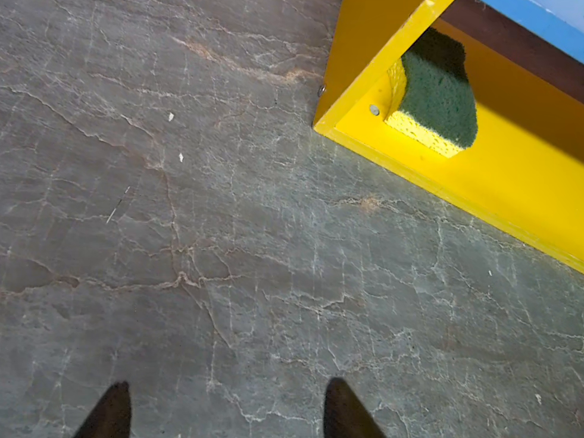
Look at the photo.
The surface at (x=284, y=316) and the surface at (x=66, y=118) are 17.3 cm apart.
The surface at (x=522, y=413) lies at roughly 30.7 cm from the camera.
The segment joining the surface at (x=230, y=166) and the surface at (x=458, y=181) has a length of 19.1 cm.
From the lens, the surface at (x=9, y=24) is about 22.4 cm away.
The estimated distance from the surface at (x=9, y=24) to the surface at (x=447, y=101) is 32.7 cm.
